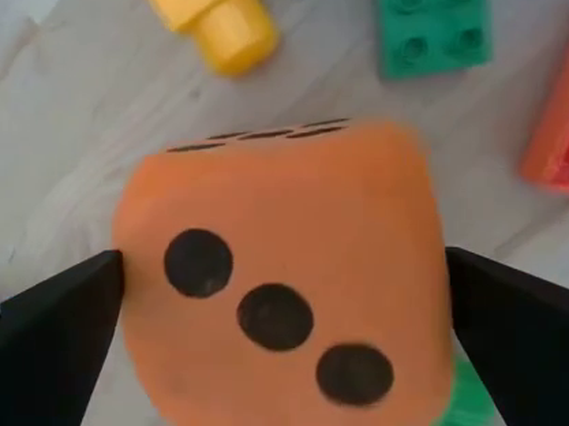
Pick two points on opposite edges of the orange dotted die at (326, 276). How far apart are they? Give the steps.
Physical span ≈ 7.3 cm
Edge pixels: (127, 290), (444, 269)
Span in pixels = √((444 - 127)² + (290 - 269)²) = 318 px
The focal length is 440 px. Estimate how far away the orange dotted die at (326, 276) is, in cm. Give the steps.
Distance = focal length × physical span / span in pixels = 440 × 7.3 / 318 = 10.1 cm
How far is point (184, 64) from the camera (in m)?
0.17
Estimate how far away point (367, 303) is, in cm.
9.7
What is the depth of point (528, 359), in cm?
7.6
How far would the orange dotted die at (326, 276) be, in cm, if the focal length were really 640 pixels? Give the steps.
Distance = focal length × physical span / span in pixels = 640 × 7.3 / 318 = 14.7 cm
